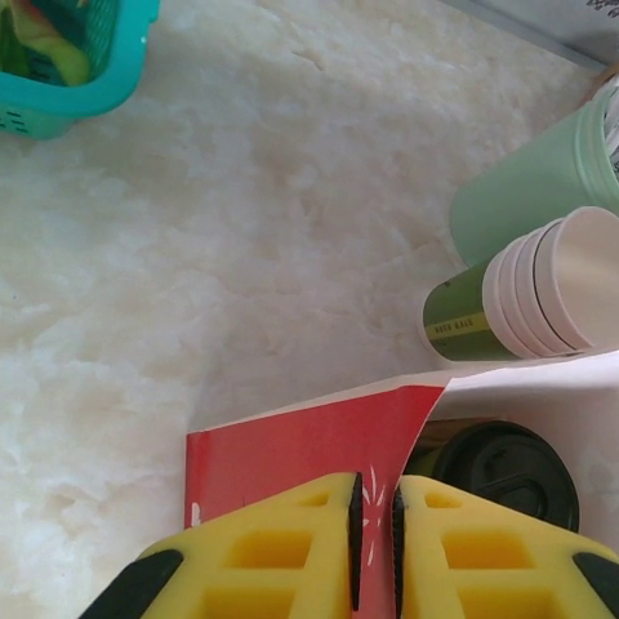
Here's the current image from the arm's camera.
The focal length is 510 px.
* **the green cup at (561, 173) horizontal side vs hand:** Right.
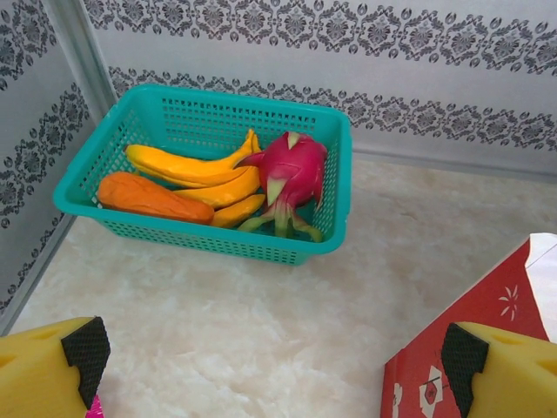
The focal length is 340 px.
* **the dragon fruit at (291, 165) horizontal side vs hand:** Right.
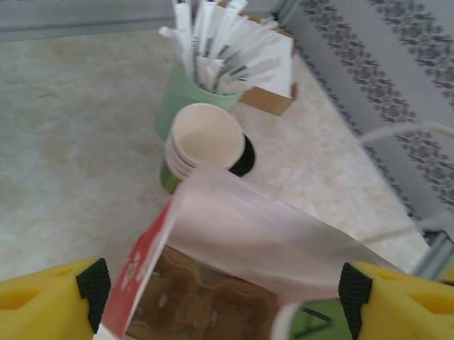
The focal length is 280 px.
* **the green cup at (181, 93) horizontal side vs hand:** Left.
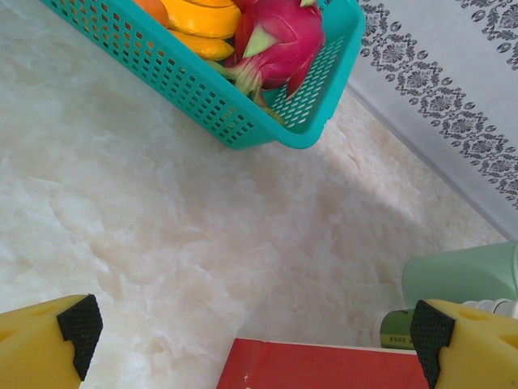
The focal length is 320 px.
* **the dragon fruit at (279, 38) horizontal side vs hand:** Right.
